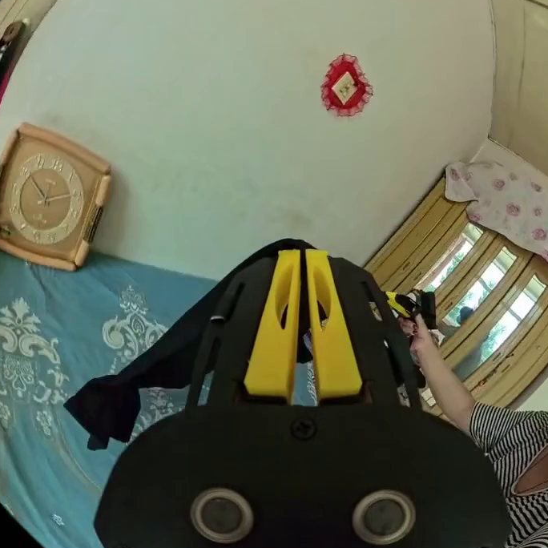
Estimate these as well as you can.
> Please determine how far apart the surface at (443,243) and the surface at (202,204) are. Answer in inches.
68.9
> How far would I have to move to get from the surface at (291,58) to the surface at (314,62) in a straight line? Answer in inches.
3.7
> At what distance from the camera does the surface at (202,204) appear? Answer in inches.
31.3
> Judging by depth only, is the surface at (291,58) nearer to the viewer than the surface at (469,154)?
Yep.
